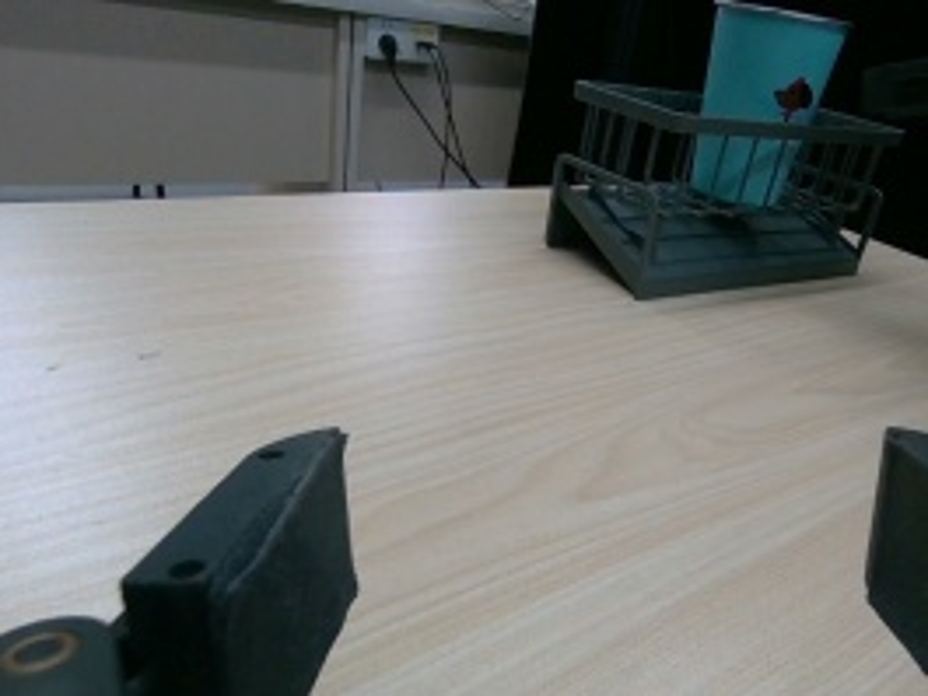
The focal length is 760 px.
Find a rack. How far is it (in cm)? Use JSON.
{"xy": [688, 239], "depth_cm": 48.6}
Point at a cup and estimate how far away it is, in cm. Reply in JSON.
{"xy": [775, 43], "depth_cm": 44.7}
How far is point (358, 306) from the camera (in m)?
0.369
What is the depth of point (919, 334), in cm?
47.9
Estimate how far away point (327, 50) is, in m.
1.559
